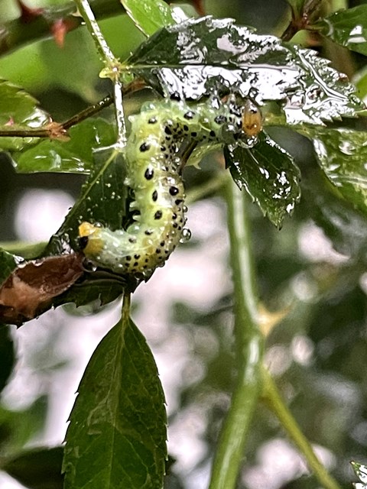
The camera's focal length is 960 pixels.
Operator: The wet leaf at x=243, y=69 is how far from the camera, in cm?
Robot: Maybe 6.9cm.
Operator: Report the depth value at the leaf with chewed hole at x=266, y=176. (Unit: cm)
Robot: The leaf with chewed hole at x=266, y=176 sits about 7.2cm away.
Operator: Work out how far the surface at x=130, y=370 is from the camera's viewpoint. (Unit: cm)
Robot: Maybe 7.4cm.
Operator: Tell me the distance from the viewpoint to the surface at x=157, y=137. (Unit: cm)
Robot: 7.3cm.
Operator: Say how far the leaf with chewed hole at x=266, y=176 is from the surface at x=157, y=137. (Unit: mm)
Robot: They're about 9mm apart.
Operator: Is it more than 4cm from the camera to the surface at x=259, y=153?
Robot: yes
